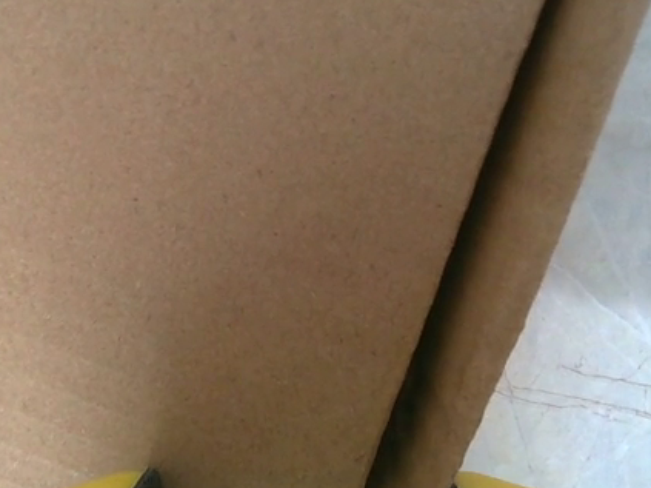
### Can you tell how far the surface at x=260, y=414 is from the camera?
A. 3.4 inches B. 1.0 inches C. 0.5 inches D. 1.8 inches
A. 3.4 inches

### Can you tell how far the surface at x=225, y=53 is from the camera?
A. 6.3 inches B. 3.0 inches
B. 3.0 inches

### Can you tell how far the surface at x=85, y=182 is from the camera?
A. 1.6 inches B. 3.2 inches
B. 3.2 inches

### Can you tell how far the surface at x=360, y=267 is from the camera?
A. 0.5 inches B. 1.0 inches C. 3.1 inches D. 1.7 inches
C. 3.1 inches

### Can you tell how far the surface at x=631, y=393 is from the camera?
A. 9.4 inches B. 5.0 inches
B. 5.0 inches

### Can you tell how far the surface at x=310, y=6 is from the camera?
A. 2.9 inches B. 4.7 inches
A. 2.9 inches

